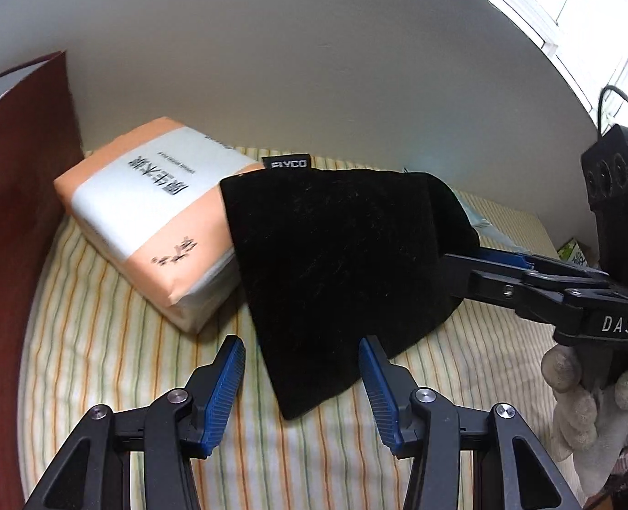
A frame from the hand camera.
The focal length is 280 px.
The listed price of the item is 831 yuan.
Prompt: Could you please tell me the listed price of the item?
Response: 831 yuan

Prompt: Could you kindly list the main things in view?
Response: Black pouch, orange and white pack, striped fabric, robotic grippers, dark red panel, wall, window

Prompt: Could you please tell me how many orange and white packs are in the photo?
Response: One

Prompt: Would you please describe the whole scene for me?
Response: A black cloth pouch lies on a striped fabric surface, next to an orange and white pack with printed characters. Black gripper jaws with blue pads reach in from the bottom, and another robotic gripper is at the right. A plain wall rises behind, with a bright window in the upper right corner.

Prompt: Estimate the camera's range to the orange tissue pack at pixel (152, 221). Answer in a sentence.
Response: In this image, the depth of the orange tissue pack at pixel (152, 221) is roughly 10.3 centimetres.

